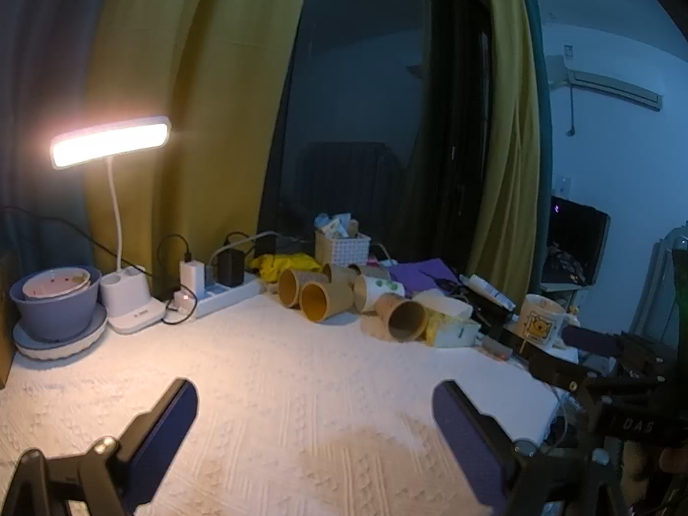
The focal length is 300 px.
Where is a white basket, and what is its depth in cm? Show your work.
Pixel: (344, 252)
Opposite edges: (315, 247), (368, 250)
Size in the image = sqrt((368 - 315)^2 + (250 - 247)^2) = 53 px
True size: about 11.9 cm
Distance = focal length * true size / size in the image = 300 * 11.9 / 53 = 67.4 cm
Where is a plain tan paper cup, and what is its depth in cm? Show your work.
Pixel: (321, 299)
Opposite edges: (300, 301), (353, 301)
Size in the image = 353 - 300 = 53 px
True size: about 9.6 cm
Distance = focal length * true size / size in the image = 300 * 9.6 / 53 = 54.3 cm
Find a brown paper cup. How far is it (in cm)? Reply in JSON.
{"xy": [291, 281], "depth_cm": 57.0}
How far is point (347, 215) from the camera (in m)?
0.674
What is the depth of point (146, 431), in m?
0.077
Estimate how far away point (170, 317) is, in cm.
47.9
